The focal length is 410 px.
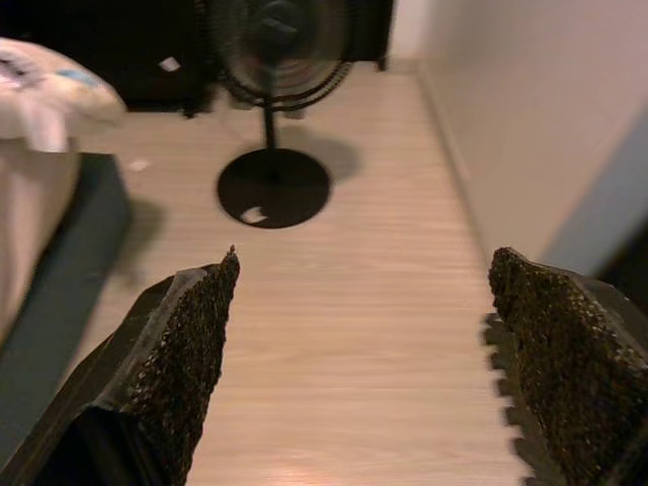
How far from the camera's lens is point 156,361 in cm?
6.4

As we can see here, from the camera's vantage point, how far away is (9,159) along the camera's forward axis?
588 mm

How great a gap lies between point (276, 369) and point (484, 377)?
0.415 meters

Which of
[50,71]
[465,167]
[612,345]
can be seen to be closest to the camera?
[612,345]

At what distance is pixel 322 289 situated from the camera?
0.921 meters

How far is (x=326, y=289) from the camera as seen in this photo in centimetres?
92.2

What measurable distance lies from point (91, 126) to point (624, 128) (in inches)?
31.51

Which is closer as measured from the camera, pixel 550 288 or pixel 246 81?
pixel 550 288

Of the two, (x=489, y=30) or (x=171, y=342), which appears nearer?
(x=171, y=342)

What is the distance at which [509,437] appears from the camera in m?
0.743

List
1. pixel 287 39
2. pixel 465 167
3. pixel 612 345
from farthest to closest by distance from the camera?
pixel 465 167, pixel 287 39, pixel 612 345

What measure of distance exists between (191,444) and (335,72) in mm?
860

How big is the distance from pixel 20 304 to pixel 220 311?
731mm

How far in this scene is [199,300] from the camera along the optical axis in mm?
81

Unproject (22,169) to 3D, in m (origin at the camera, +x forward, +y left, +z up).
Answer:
(0.613, 0.458, 0.105)

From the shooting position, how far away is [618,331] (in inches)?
2.56

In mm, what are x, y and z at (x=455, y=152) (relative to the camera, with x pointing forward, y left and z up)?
(1152, -367, 245)

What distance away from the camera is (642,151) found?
54.5 centimetres

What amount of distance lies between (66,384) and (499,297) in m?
0.095

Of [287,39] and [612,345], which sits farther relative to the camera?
[287,39]

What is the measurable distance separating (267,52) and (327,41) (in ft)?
0.403

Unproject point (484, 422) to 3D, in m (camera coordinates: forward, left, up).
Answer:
(0.762, -0.298, -0.344)

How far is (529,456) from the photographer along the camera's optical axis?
72.0cm
